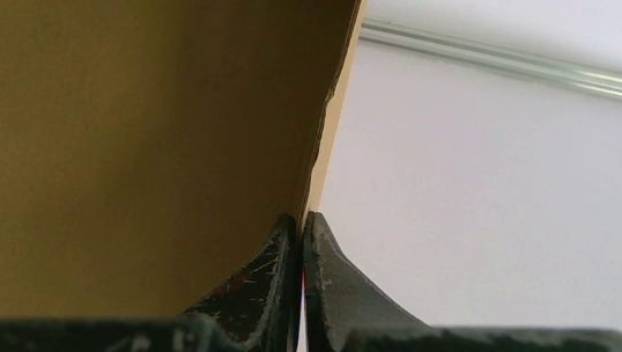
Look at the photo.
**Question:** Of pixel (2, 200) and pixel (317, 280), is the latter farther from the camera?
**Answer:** no

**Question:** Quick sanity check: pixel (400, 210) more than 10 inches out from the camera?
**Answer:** yes

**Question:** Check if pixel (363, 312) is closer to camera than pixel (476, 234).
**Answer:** yes

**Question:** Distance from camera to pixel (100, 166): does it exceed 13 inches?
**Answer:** no

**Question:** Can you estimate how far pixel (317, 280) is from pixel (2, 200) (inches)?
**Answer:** 5.1 inches

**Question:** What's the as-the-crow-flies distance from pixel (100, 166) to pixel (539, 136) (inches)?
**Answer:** 27.2 inches

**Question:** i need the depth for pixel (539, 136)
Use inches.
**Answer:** 28.5 inches

